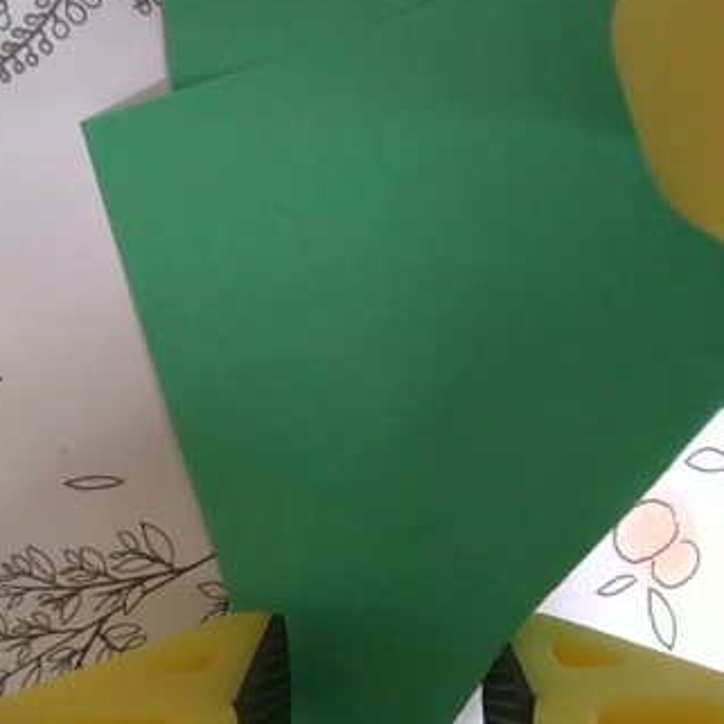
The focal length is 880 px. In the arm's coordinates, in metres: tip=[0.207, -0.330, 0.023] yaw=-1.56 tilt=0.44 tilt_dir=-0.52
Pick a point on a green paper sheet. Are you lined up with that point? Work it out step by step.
Green paper sheet: pixel (409, 350)
Spot straight below the gripper: (380, 636)
Gap right in the image ≈ 0.004 m
Gap up in the image ≈ 0.032 m
Image right, in the arm's axes = (cos(yaw), sin(yaw)) = (cos(-1.56), sin(-1.56)) = (0.011, -1.000)
Image up, in the arm's axes = (-sin(yaw), cos(yaw)) = (1.000, 0.011)
Move = gap right * image right + gap up * image up = 0.004 * (0.011, -1.000) + 0.032 * (1.000, 0.011) = (0.032, -0.004) m
Goal = tip + move = (0.207, -0.330) + (0.032, -0.004) = (0.239, -0.334) m
Length of the move = sqrt(0.032^2 + (-0.004)^2) = 0.032 m
Lined up (within 0.02 m)? 0.032 >= 0.02, so no
